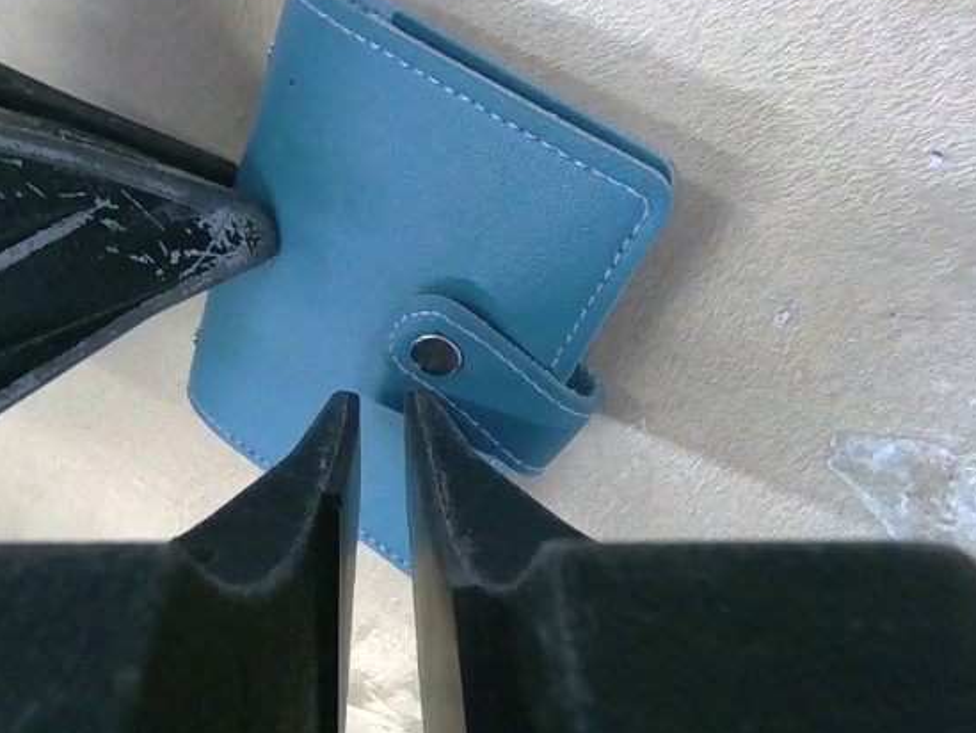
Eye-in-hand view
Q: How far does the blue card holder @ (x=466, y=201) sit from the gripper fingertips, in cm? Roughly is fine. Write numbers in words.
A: Four centimetres
